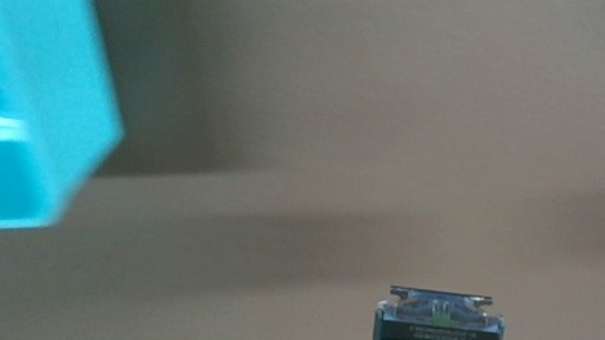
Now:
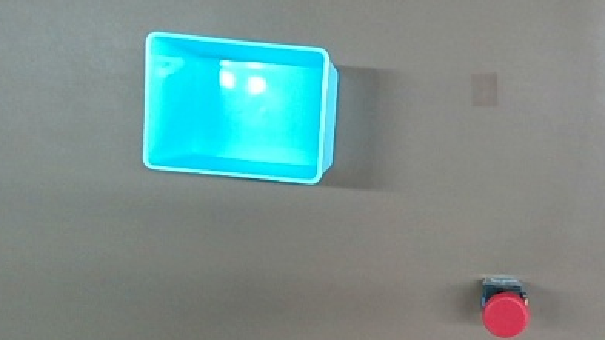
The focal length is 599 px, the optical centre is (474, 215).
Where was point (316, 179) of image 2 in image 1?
[44, 215]
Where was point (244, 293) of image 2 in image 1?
out of view
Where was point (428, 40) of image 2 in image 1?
out of view
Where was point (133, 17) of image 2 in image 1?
out of view
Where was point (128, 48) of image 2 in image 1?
out of view
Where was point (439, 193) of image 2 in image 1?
[362, 160]
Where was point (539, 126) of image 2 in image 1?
out of view
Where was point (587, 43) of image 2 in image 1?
out of view
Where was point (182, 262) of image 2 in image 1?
out of view
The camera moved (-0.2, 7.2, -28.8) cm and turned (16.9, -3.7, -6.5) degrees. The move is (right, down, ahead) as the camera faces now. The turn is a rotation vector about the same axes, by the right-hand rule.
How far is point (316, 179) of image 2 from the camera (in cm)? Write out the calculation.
In image 1: (44, 215)
Lens distortion: small
Corrected for the turn = (44, 215) rotated by (-16.9, 3.7, 6.5) degrees = (81, 345)
Shift in x = 81 − 316 = -235 px
Pixels from centre = 81 − 474 = -393 px
Depth = (focal length × move right − pixels from centre × move ahead) ÷ shift = (599 × (-0.2) − (-393) × (-28.8)) ÷ (-235) = (-119.8 − 11318.4) ÷ (-235) = -11438.2 ÷ (-235) = 48.7 cm
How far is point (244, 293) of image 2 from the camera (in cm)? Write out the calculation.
In image 1: out of view, so can't triangulate
Depth ≈ 56.6 cm
